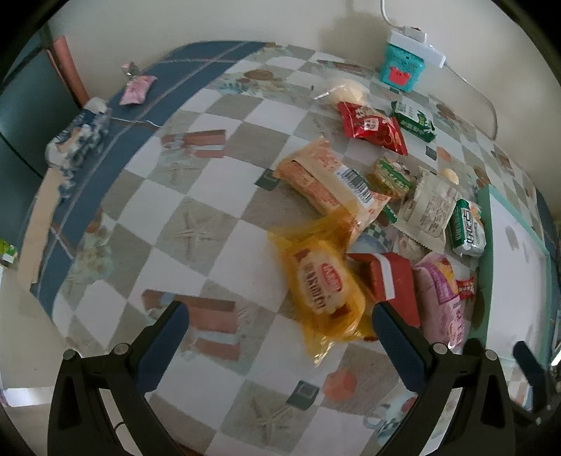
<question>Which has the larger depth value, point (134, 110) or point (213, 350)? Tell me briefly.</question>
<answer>Point (134, 110) is more distant.</answer>
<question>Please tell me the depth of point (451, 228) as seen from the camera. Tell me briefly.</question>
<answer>Looks like 19.1 cm.</answer>
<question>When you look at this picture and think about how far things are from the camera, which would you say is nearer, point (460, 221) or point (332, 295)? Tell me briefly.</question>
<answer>The closer one is point (332, 295).</answer>
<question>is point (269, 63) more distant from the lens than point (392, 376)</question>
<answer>Yes.</answer>
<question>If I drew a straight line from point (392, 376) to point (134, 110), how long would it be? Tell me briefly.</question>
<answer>It comes to 51.5 cm.</answer>
